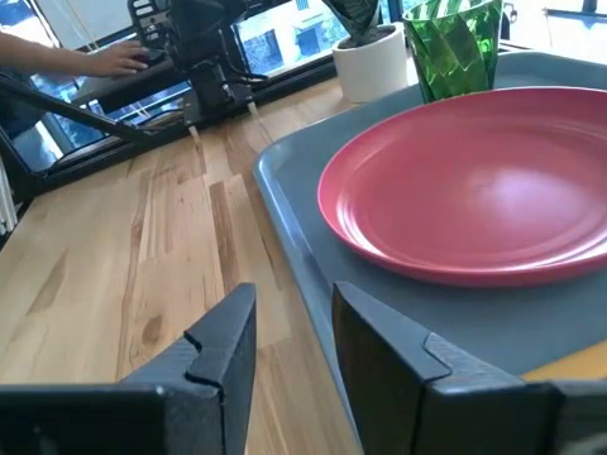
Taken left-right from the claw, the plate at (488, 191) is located seventeen centimetres to the right.
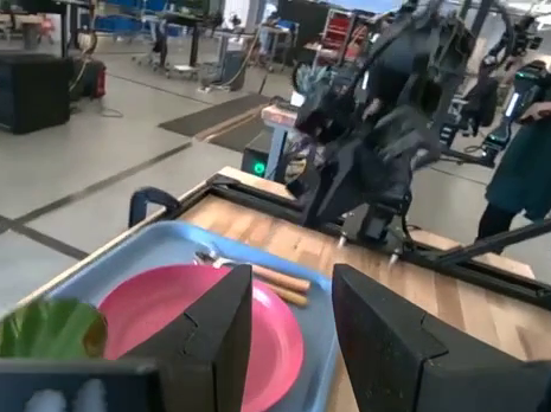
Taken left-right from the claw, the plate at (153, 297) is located sixteen centimetres to the left.
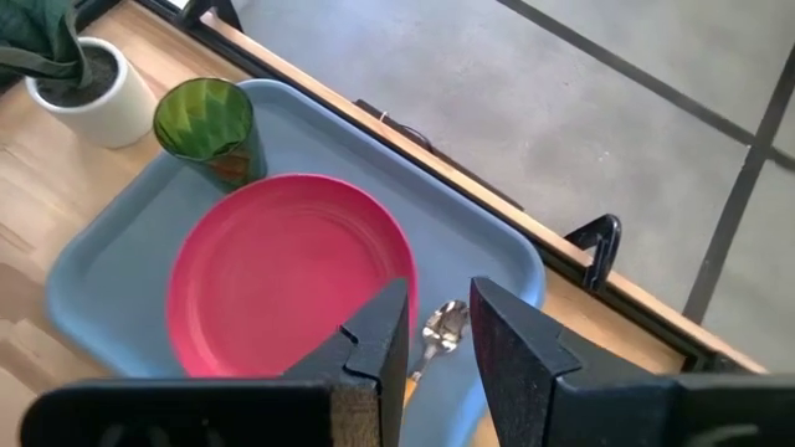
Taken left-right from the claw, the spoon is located three centimetres to the right.
